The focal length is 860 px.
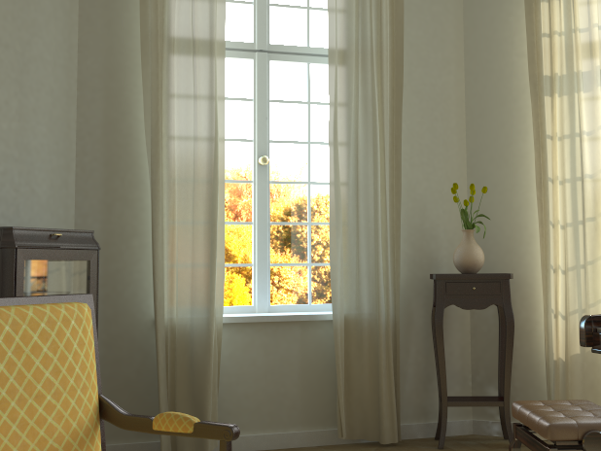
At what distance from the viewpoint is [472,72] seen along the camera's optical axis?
614 centimetres

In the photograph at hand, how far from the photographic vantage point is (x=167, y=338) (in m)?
5.37

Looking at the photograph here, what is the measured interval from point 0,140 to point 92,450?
2.68 metres

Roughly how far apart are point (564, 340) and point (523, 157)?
1.29 m

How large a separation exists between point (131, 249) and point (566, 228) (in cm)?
281

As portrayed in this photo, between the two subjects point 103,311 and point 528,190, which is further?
point 528,190

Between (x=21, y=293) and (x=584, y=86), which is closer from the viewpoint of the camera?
(x=21, y=293)

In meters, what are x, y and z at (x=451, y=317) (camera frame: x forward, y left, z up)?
(6.05, -1.06, -0.64)

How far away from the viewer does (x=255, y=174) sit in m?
6.03

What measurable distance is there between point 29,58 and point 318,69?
205 centimetres

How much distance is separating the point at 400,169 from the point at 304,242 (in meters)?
0.88

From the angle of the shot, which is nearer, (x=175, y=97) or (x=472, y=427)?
(x=175, y=97)

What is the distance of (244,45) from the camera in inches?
239

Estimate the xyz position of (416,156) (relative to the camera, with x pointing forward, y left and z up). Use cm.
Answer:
(604, -82, 49)

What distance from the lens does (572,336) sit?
556cm

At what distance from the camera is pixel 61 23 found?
17.5 ft

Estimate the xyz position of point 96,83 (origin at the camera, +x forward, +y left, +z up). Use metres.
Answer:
(5.48, 1.29, 0.90)

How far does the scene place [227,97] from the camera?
6.02m

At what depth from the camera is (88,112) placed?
5.46 meters

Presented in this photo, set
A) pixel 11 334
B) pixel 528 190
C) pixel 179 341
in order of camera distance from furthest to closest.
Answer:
pixel 528 190, pixel 179 341, pixel 11 334

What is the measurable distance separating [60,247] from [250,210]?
68.7 inches

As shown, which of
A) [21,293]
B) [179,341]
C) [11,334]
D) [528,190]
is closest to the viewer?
[11,334]

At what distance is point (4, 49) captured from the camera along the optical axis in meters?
4.96
